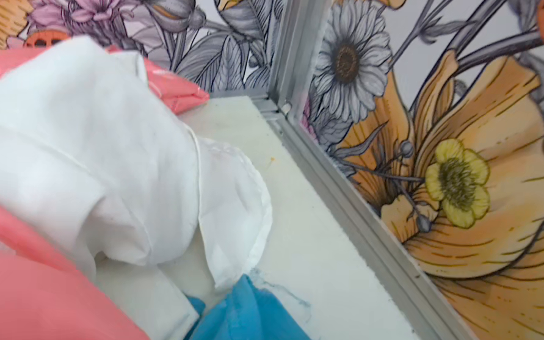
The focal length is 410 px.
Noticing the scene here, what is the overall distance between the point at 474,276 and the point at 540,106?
0.129 meters

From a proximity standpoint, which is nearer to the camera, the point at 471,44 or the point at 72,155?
the point at 72,155

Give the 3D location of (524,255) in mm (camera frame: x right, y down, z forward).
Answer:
(162, 54, 335)

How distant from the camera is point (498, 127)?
1.114ft

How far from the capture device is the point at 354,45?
45.9 centimetres

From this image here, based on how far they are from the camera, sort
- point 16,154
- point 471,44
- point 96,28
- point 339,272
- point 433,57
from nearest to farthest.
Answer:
point 16,154 < point 339,272 < point 471,44 < point 433,57 < point 96,28

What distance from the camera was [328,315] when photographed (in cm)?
29.7

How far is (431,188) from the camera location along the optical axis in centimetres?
39.6

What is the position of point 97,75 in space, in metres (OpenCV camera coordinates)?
(-0.090, -0.045, 0.196)

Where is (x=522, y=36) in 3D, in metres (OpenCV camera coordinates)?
(0.152, -0.080, 0.318)

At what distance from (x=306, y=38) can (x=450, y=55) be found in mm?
177

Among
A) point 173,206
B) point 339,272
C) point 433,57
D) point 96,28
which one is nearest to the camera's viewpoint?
point 173,206

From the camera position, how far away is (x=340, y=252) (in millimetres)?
342

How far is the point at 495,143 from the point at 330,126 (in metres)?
0.192

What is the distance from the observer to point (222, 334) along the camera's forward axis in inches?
8.41

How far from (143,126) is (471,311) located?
0.973ft

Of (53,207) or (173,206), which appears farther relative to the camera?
(173,206)

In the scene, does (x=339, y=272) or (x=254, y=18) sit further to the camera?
(x=254, y=18)

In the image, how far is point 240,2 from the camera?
477mm

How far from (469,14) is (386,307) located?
20.7cm

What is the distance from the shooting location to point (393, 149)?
43.0cm

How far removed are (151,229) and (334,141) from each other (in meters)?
0.327

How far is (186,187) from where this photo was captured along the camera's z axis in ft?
0.844
